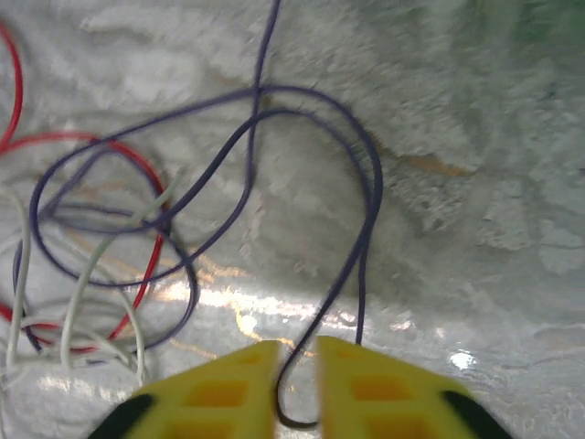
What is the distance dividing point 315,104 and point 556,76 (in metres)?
0.061

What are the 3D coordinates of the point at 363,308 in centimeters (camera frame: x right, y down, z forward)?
(2.2, 2.8, 11.3)

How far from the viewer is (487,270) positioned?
104 mm

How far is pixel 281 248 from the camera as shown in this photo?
112 millimetres

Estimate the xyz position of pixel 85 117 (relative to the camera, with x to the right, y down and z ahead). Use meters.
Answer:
(-0.065, -0.032, 0.111)

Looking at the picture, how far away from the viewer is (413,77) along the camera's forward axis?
0.094 metres

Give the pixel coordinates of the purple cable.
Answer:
(365, 183)

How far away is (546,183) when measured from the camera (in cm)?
9.6

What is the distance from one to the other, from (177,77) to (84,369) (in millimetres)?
115

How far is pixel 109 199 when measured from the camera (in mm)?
117

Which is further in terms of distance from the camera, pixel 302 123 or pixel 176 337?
pixel 176 337

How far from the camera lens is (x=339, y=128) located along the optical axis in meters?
0.100

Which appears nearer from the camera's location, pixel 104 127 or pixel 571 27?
pixel 571 27

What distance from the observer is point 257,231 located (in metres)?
0.112

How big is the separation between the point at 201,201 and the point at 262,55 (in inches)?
1.84

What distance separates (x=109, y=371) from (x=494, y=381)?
137 mm

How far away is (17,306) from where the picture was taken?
13.4 centimetres
